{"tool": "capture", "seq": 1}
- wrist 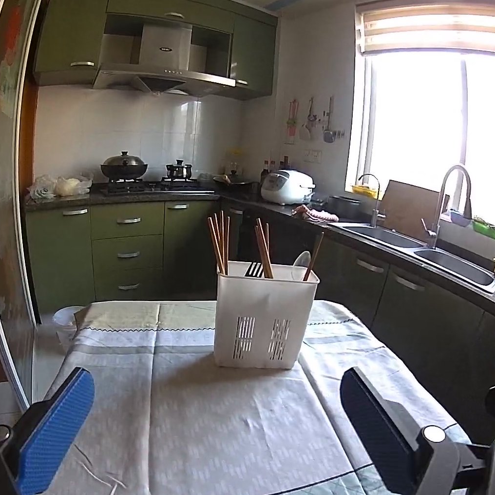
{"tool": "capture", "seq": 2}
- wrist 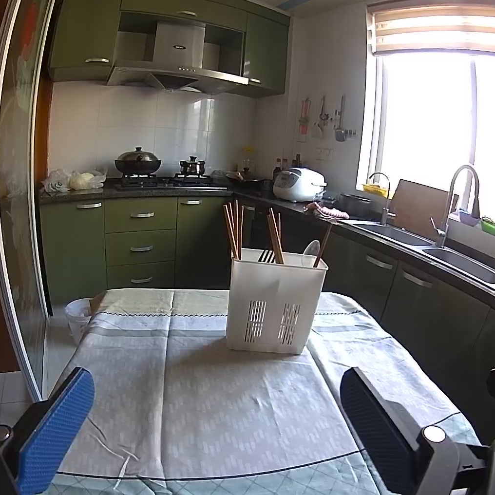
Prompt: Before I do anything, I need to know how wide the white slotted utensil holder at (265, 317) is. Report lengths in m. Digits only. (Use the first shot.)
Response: 0.136

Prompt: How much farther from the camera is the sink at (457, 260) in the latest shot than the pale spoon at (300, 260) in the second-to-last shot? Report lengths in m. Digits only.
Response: 0.585

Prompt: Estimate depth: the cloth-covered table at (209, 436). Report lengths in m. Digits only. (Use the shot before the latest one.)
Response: 0.341

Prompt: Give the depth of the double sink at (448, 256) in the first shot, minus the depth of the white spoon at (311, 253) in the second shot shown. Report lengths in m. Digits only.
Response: 0.593

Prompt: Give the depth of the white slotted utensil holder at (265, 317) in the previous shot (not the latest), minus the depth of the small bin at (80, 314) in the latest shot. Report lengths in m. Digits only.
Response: -1.183

